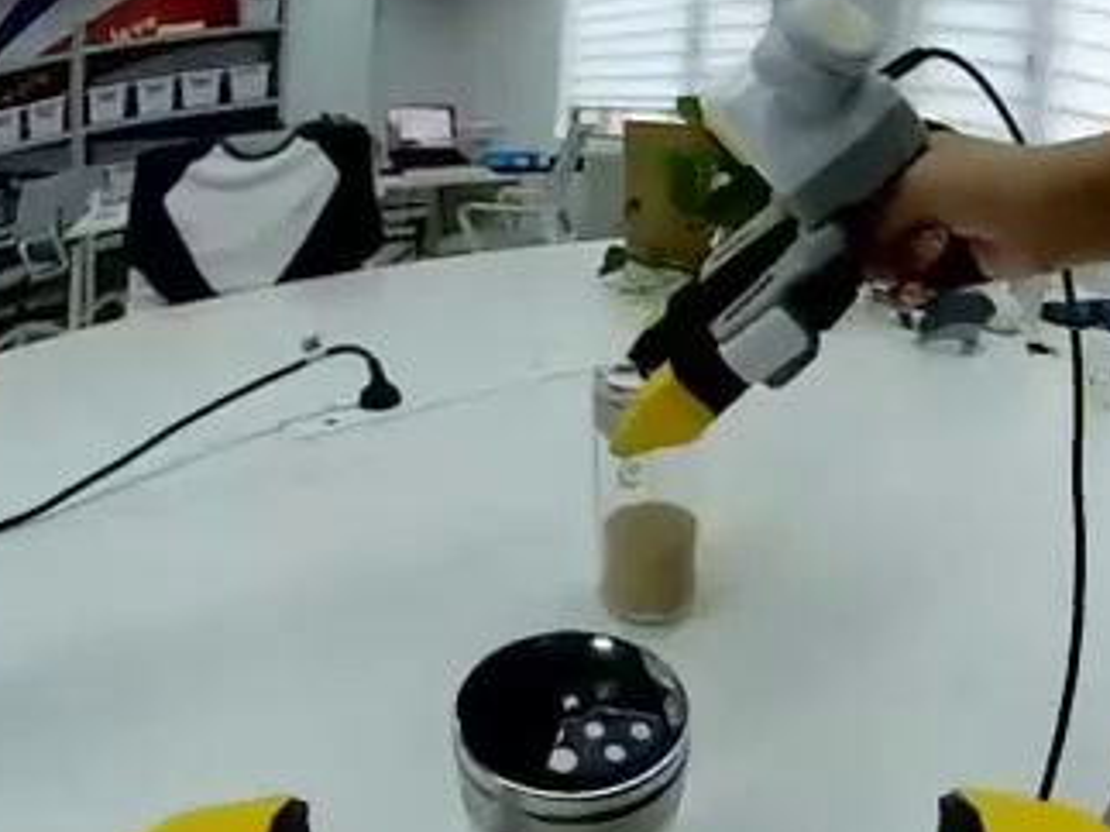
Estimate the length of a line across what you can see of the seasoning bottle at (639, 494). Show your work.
Actual size ≈ 4.8 cm
Opposite edges: (595, 496), (695, 493)
Size in pixels = √((695 - 595)² + (496 - 493)²) = 100 px
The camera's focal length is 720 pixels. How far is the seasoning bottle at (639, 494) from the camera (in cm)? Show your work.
Distance from the camera = focal length · actual size / size in pixels = 720 · 4.8 / 100 = 34.6 cm
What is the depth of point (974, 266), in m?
0.261
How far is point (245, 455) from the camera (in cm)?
50.9
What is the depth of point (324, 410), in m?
0.589
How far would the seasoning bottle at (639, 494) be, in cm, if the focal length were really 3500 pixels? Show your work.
Distance from the camera = focal length · actual size / size in pixels = 3500 · 4.8 / 100 = 168.0 cm
